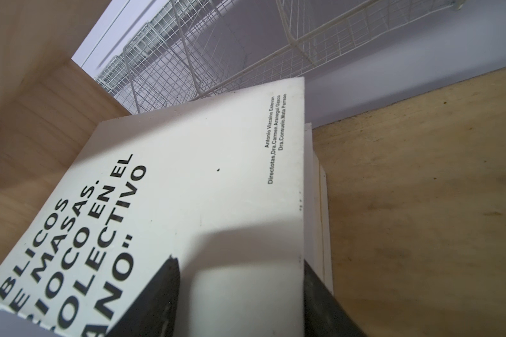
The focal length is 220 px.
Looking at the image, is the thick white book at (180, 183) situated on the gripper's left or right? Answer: left
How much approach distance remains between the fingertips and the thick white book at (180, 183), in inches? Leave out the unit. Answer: 2
